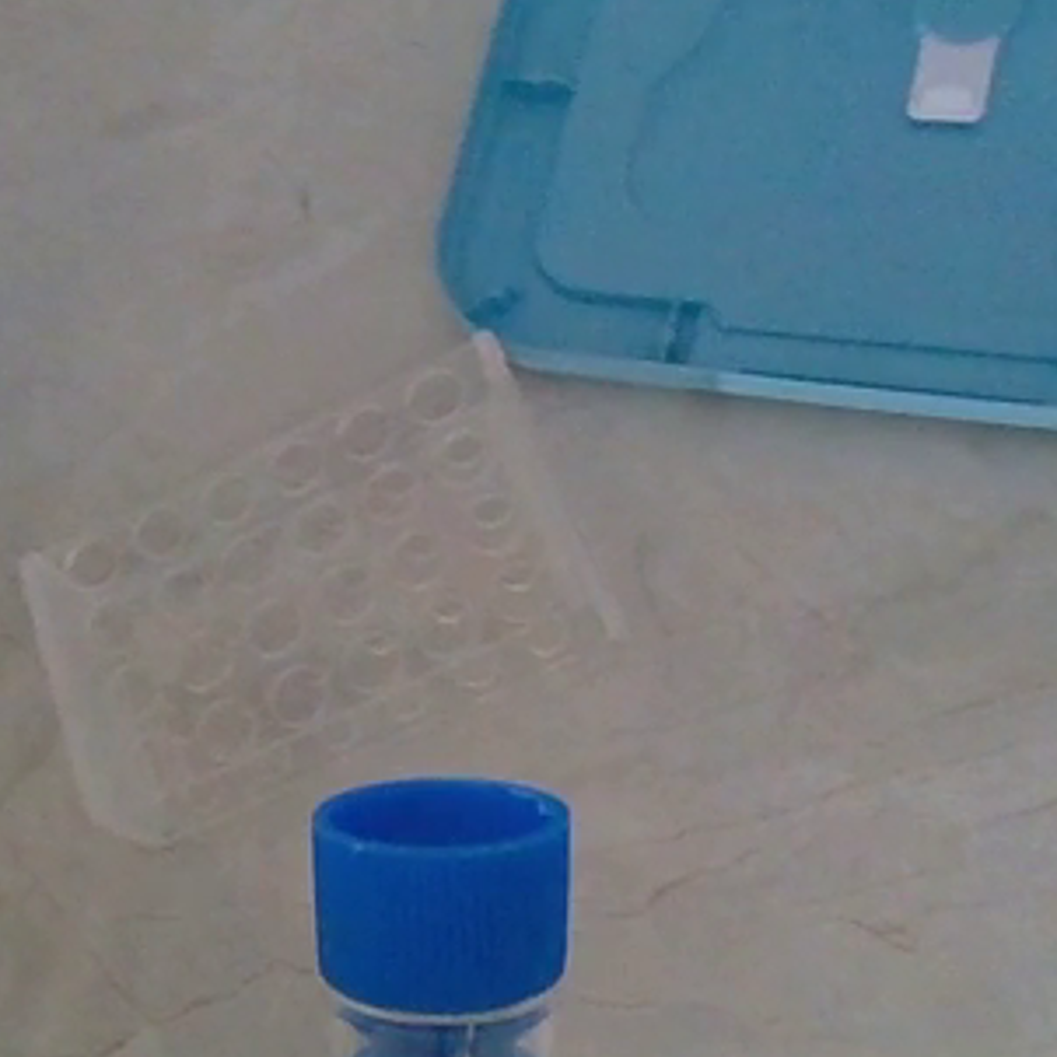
The round blue cap: how wide (centimeters)? Leave out the unit.
1.5
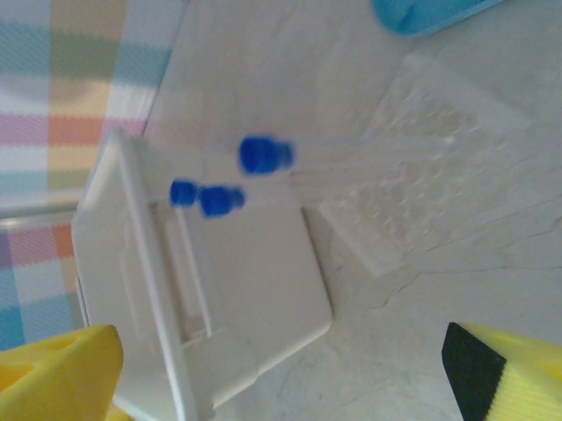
The blue lid at (x=262, y=155): how wide (centimeters)? Leave out the unit.
1.4
